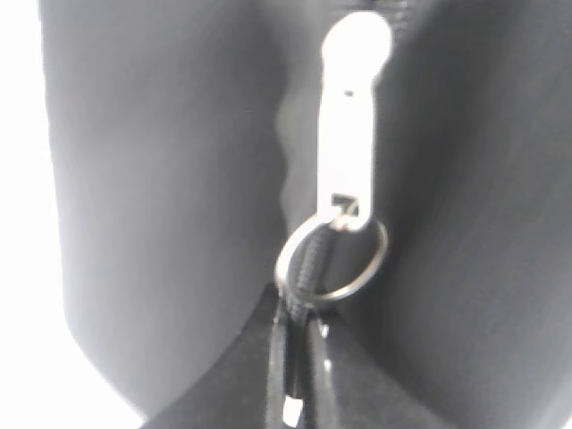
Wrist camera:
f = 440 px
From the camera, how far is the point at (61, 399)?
~15.7 centimetres.
